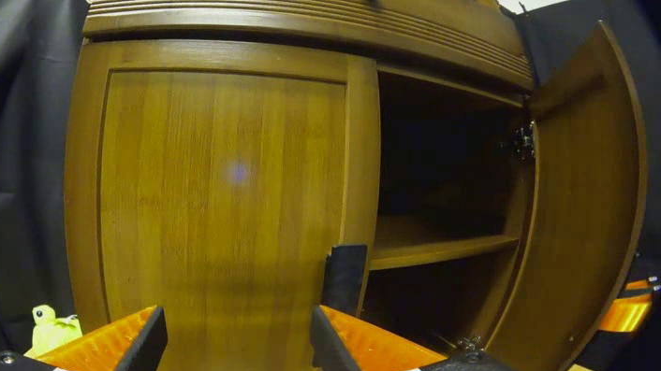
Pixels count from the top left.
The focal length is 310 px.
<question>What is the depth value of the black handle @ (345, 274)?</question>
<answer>Estimated at 23.6 centimetres.</answer>
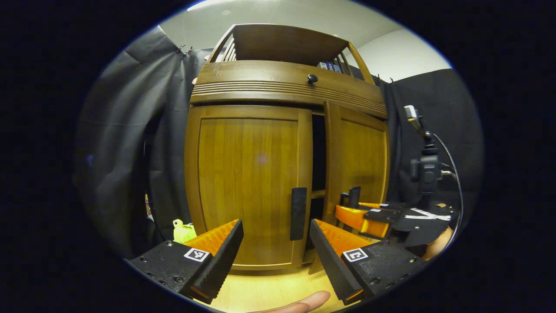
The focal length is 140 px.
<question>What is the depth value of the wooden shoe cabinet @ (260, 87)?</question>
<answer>Estimated at 26.6 centimetres.</answer>
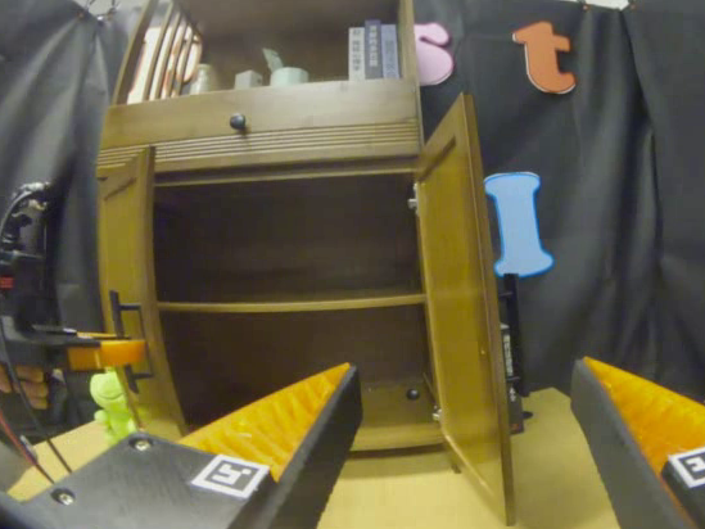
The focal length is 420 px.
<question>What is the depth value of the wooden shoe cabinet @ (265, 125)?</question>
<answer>Estimated at 60.2 centimetres.</answer>
